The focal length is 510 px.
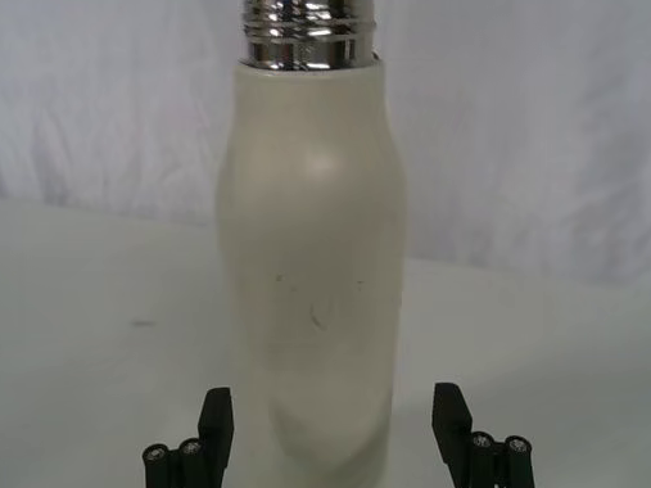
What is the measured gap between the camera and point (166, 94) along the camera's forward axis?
54.2cm

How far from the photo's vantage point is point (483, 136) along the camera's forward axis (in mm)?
457

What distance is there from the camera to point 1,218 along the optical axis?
1.794 feet

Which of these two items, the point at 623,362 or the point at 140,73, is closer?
the point at 623,362

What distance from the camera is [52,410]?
0.299 m

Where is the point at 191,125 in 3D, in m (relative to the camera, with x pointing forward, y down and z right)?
(0.549, -0.130, -0.146)

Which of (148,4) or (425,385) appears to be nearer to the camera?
(425,385)

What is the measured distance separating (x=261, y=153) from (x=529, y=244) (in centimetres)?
40.3

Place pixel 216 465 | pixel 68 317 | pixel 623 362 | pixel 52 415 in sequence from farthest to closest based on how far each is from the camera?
pixel 68 317
pixel 623 362
pixel 52 415
pixel 216 465

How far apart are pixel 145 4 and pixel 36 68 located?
0.582ft

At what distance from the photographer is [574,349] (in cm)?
35.4

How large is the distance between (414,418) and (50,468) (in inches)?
7.91

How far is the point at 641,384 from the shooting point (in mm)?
324

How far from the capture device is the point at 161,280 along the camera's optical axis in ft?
1.421

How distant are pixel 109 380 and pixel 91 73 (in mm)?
388

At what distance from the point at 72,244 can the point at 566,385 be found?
0.447 meters

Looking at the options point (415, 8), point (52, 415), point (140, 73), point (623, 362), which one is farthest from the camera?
point (140, 73)

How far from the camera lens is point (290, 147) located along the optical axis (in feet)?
0.476

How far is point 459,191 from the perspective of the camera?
48.5 cm

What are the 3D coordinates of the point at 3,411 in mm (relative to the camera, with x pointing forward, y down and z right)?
(298, 101, -194)

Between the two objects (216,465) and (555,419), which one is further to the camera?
(555,419)

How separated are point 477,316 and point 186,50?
0.382m

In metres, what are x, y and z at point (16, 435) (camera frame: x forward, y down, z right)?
(0.282, 0.109, -0.176)
